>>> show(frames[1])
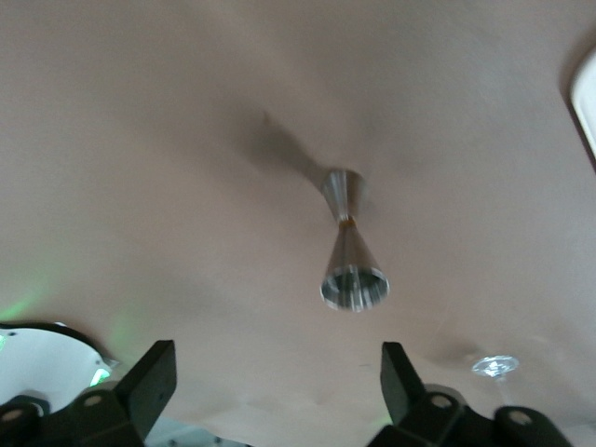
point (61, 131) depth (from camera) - 28.9cm
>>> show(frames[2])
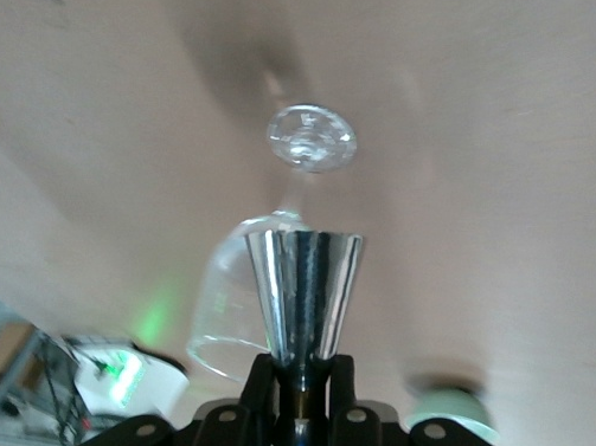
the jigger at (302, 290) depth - 13.9cm
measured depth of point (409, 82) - 31.8cm
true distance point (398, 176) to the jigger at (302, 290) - 27.1cm
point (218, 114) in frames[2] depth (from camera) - 38.3cm
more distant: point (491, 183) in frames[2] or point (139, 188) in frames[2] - point (139, 188) in frames[2]
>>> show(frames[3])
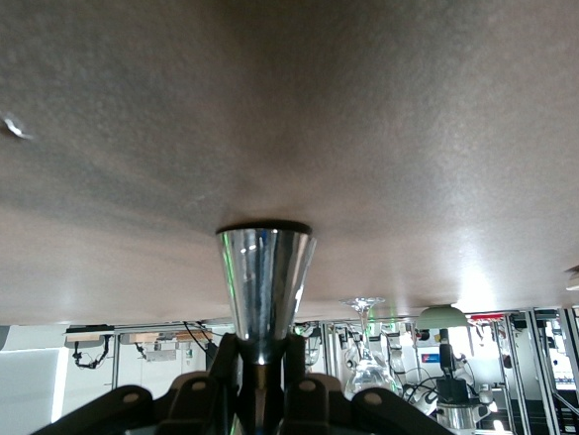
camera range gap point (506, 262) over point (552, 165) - 16.8cm
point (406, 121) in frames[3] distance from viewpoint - 7.6cm
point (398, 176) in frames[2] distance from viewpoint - 38.9cm
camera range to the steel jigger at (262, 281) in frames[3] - 13.4cm
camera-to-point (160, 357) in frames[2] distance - 87.0cm
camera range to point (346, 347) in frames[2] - 67.0cm
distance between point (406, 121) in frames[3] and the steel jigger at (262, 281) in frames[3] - 7.9cm
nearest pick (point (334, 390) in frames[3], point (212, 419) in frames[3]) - point (212, 419) in frames[3]
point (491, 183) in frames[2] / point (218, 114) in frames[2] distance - 23.2cm
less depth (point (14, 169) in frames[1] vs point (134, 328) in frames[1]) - point (14, 169) in frames[1]
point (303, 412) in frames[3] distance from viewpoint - 10.0cm
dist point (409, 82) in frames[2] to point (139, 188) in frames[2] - 29.8cm
